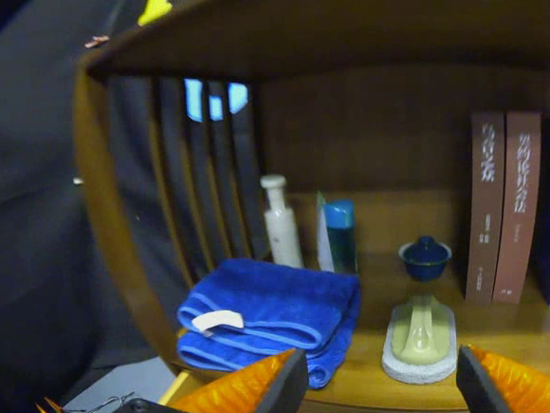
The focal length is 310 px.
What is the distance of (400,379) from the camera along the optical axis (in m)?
0.226

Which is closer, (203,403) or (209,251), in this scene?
(203,403)

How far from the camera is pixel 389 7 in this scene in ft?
0.597

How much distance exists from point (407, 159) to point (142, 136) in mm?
953

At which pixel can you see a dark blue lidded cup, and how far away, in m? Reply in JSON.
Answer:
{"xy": [424, 257], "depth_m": 0.377}

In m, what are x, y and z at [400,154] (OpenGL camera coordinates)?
(0.190, 0.097, -0.449)

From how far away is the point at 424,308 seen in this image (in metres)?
0.259

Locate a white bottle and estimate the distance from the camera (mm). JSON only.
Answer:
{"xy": [282, 221], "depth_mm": 439}

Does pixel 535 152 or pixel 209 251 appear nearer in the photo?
pixel 535 152

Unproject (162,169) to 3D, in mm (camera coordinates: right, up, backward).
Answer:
(-138, 51, -354)

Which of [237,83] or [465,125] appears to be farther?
[237,83]

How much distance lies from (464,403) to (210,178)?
42.6 centimetres

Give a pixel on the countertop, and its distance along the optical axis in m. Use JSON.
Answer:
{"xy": [527, 333], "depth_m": 0.223}

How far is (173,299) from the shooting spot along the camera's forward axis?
1.268 m

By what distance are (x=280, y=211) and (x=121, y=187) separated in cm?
94.4

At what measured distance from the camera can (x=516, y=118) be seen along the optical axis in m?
0.235

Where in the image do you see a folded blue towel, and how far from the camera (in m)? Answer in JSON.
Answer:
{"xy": [271, 315], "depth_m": 0.293}

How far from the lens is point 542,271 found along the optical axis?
0.943 feet

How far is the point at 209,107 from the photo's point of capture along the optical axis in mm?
424

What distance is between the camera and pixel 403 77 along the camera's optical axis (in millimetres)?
414

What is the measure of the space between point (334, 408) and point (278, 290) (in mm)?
157

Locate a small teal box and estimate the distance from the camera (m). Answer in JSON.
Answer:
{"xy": [338, 234], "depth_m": 0.406}
